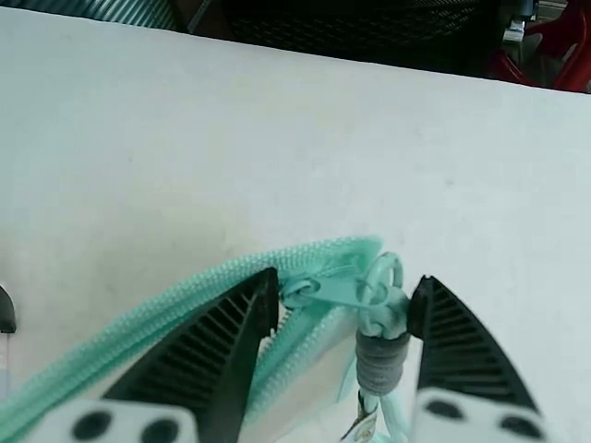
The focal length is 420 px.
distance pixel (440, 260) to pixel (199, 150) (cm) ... 20.4
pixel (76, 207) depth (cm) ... 31.7
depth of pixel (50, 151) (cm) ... 33.2
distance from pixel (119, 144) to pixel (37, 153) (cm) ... 6.5
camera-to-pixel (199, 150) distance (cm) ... 33.2
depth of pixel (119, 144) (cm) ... 33.4
